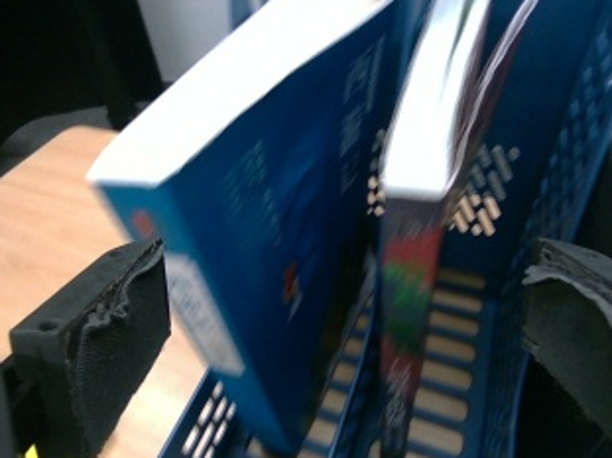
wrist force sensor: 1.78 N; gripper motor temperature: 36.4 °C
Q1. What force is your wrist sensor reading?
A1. 1.78 N

Q2. From where this photo was taken, how far away is point x=158, y=59? Tell me briefly.
A2. The camera is 1.692 m from point x=158, y=59.

Q3. How much distance separates the camera from the thinner book @ x=428, y=162? Tell me briefly.
A3. The thinner book @ x=428, y=162 sits about 0.116 m away.

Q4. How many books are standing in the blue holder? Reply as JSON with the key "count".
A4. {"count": 2}

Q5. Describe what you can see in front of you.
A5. Two books stand upright in a blue plastic holder with slotted and perforated panels, next to a light wooden surface. The thicker book is blue, and the thinner one has a dark spine with red and green on it. Dark, worn gripper fingers show at both sides, and the picture is a little blurry.

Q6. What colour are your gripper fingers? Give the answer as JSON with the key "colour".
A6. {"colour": "dark grey"}

